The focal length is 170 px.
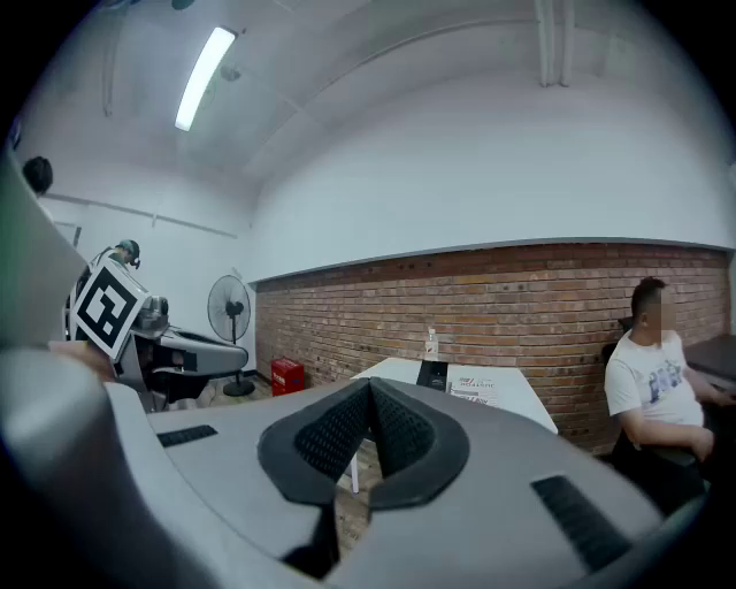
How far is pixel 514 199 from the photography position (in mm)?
709

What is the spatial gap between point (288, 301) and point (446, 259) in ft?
5.569

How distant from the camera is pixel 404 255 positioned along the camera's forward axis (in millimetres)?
1089

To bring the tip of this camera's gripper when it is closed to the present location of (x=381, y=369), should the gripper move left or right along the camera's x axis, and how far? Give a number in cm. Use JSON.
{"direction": "right", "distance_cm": 7.3}

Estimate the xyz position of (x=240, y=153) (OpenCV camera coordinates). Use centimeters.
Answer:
(-194.4, -211.2, 184.0)

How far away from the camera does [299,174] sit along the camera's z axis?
1.816 meters

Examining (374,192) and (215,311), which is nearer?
(374,192)

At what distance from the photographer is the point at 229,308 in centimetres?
178.2

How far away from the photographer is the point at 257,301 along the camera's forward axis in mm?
2392

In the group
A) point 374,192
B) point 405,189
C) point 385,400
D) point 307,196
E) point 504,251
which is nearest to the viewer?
point 385,400

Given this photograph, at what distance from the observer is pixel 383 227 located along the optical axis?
1.127 metres

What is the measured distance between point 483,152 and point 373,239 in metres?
0.934

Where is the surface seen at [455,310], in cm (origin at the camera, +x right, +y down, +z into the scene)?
(51.7, 10.0, 97.7)

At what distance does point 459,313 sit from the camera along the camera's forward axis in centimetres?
96.6

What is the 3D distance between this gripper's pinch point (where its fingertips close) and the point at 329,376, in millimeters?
1574

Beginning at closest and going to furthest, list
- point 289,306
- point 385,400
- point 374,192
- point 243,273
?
1. point 385,400
2. point 374,192
3. point 289,306
4. point 243,273

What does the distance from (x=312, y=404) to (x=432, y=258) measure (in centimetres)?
113.0

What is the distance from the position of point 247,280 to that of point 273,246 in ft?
2.751

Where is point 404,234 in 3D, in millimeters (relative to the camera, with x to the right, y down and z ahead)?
(216, -370, 1045)

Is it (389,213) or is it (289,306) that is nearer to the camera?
(389,213)

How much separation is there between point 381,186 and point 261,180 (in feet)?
8.746

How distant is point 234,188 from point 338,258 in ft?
8.566

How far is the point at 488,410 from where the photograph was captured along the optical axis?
65 millimetres

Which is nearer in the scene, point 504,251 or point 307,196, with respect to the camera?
point 504,251

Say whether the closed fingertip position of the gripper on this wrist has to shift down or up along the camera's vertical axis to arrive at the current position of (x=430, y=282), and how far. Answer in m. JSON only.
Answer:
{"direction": "up", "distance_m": 0.122}

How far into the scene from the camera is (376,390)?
96 millimetres

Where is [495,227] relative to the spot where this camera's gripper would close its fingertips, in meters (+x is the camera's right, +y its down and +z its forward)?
(0.667, -0.401, 0.662)
